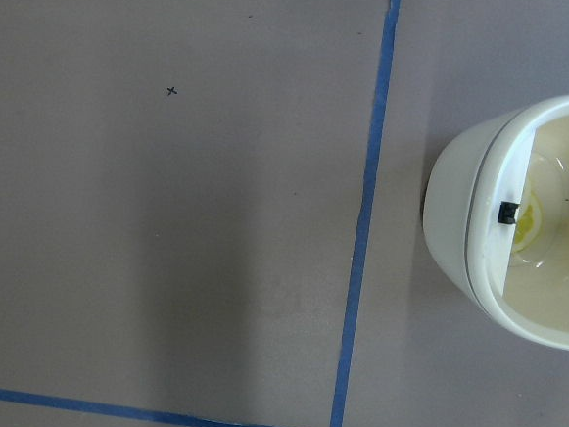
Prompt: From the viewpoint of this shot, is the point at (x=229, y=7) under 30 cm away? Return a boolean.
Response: False

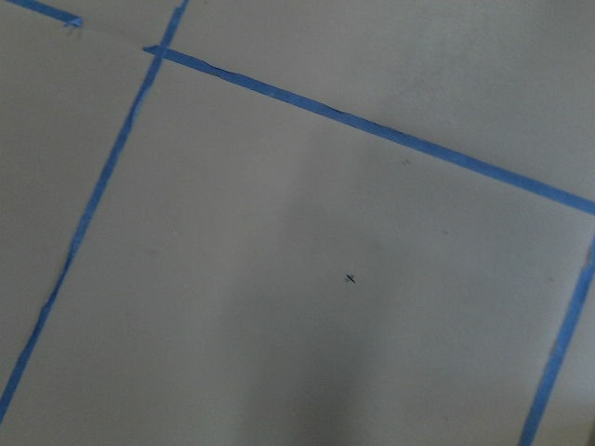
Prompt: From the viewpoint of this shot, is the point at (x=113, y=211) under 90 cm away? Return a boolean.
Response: True

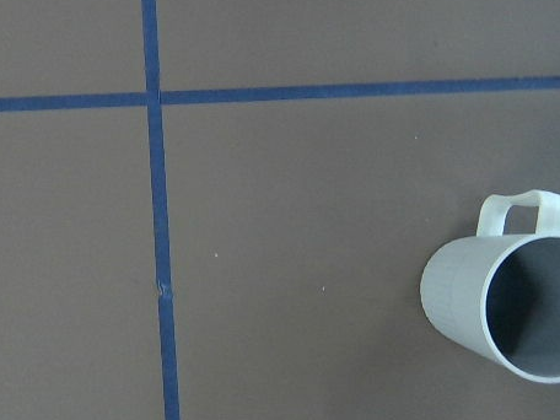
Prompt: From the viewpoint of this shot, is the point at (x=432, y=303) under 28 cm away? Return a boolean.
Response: False

